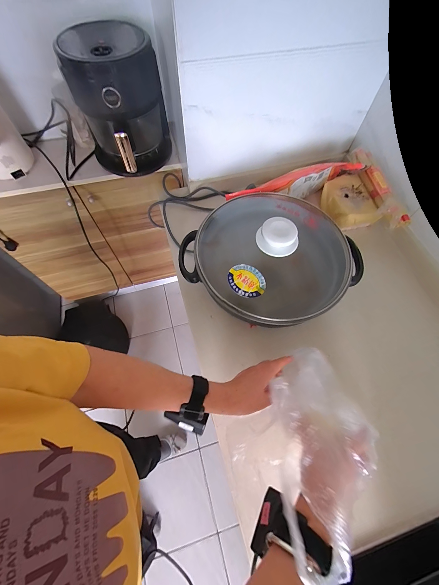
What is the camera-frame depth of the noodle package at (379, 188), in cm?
61.5
